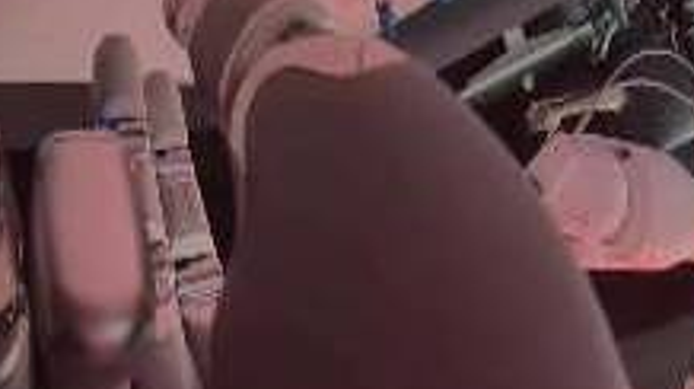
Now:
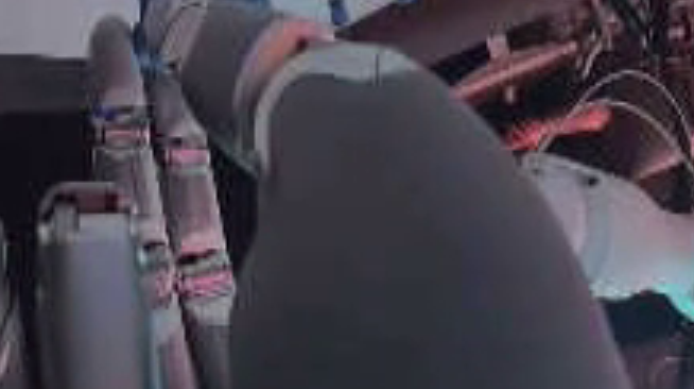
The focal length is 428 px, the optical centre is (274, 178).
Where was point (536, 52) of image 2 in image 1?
[555, 37]
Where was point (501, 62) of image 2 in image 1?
[518, 50]
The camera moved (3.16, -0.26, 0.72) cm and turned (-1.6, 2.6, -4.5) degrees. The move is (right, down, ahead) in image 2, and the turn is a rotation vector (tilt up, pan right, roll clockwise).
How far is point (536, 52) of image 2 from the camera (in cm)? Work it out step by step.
Match in image 1: (555, 37)
Lens distortion: too large to triangulate
Depth: about 151.9 cm
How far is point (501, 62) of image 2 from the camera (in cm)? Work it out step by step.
Match in image 1: (518, 50)
Lens distortion: too large to triangulate
Depth: about 162.2 cm
